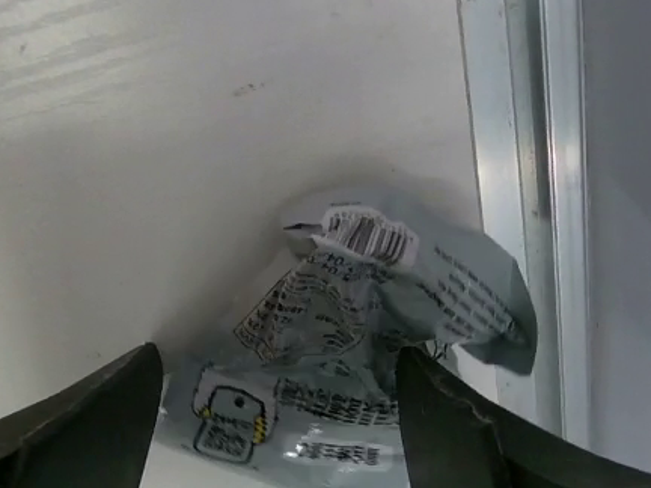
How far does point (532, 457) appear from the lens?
0.079 meters

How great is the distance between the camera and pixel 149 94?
125 millimetres

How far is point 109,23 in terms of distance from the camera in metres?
0.118

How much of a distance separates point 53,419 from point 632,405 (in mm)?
167

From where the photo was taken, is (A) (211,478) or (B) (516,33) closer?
(B) (516,33)

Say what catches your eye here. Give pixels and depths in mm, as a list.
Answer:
- metal rail (520, 151): 152 mm
- crumpled silvery packet (347, 377): 136 mm

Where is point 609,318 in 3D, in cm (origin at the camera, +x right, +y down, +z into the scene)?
(8.3, 2.2, 17.5)

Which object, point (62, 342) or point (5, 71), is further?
point (62, 342)

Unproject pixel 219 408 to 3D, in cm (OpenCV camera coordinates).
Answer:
(-2.4, 3.8, 13.2)

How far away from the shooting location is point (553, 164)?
155 millimetres

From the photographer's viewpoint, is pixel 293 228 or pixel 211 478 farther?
pixel 211 478

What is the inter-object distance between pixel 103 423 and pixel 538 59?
0.415 feet

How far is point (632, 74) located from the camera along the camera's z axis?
14.2 centimetres

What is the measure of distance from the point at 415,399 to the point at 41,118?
0.323ft

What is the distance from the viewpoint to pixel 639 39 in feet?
0.452

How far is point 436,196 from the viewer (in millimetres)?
149

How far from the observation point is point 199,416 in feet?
0.434

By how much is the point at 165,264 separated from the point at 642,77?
0.118 m
